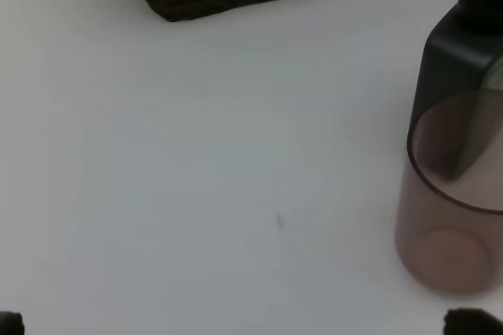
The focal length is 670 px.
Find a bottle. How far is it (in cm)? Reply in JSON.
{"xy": [477, 50], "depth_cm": 33.9}
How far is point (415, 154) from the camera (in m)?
0.32
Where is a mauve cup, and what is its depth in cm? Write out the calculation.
Location: (481, 182)
Edge pixels: (467, 292), (494, 90)
Size in the image = sqrt((494 - 467)^2 + (292 - 90)^2) = 204 px
Physical size ≈ 10.6 cm
Depth = focal length * physical size / size in the image = 670 * 10.6 / 204 = 34.8 cm
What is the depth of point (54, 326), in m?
0.37
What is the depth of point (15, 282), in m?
0.39
